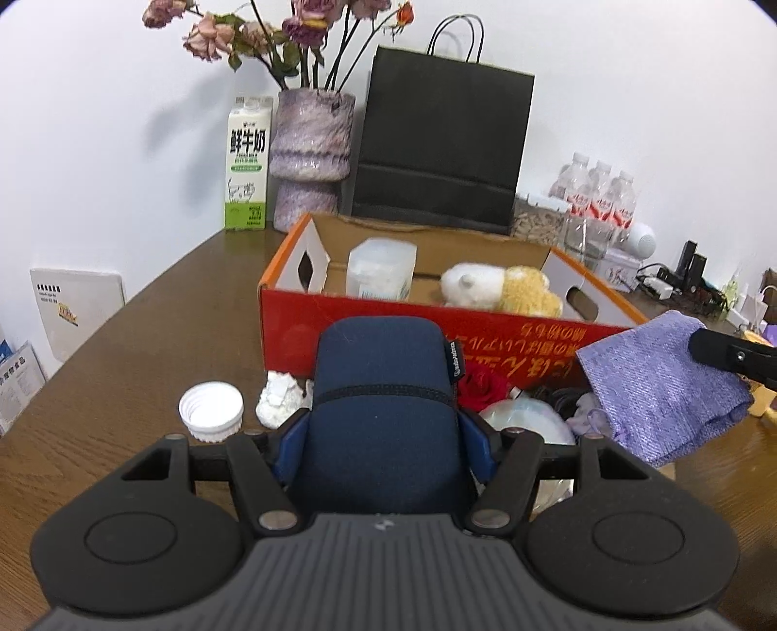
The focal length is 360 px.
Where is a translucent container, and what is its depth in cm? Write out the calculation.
Pixel: (381, 266)
Opposite edges: (347, 265), (413, 272)
Apparent span = √((413 - 347)² + (272 - 265)²) = 66 px
Actual span ≈ 5.2 cm
Depth = focal length × actual span / apparent span = 360 × 5.2 / 66 = 28.4 cm
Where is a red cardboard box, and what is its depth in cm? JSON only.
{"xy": [524, 351], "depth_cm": 25.7}
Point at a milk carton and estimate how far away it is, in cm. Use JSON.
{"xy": [252, 112], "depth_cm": 48.9}
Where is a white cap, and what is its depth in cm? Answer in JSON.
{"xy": [211, 406], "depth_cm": 20.1}
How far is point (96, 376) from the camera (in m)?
0.219
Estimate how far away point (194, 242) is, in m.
0.687
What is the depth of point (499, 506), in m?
0.063
